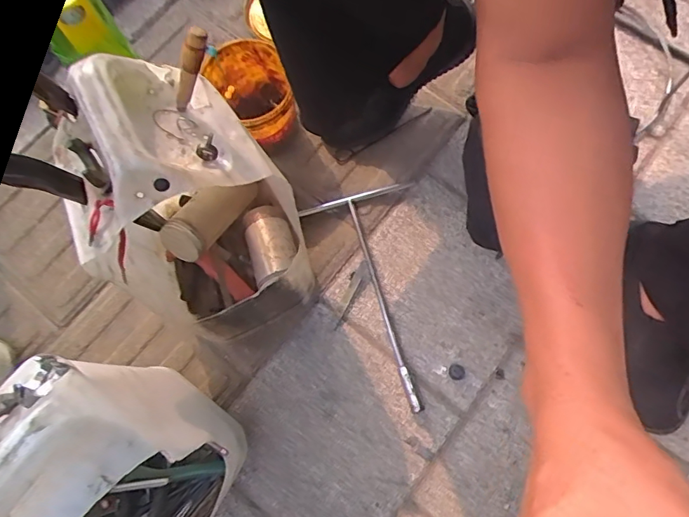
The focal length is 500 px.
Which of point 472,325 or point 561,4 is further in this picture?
point 472,325

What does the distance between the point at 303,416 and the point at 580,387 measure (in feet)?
1.473

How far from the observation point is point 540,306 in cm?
29.7

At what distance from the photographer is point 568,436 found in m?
0.259

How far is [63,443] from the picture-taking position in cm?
32.7

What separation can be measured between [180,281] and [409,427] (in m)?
0.351

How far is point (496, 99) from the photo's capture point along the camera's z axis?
1.052ft

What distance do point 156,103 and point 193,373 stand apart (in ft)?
1.209

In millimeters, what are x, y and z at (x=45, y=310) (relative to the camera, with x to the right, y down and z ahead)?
(-414, 72, 689)

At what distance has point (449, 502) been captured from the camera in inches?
24.52

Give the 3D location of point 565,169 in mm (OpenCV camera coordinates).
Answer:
(132, -53, 297)

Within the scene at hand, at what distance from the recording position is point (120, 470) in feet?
1.183

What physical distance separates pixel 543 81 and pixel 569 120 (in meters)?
0.028

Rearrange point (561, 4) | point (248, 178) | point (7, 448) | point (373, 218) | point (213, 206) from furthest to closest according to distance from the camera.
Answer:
point (373, 218) → point (213, 206) → point (248, 178) → point (7, 448) → point (561, 4)

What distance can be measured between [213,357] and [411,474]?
0.301 m

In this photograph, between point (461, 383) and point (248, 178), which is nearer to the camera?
point (248, 178)

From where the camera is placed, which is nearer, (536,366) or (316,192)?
(536,366)

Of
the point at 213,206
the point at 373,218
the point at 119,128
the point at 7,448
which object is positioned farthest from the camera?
the point at 373,218

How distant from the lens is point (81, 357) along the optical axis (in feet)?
2.187

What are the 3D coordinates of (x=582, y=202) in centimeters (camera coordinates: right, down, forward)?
(14.0, -3.3, 29.3)

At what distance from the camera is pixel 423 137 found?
750mm

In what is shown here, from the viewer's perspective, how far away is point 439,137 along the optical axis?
2.471ft

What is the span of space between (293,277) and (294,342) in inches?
5.80
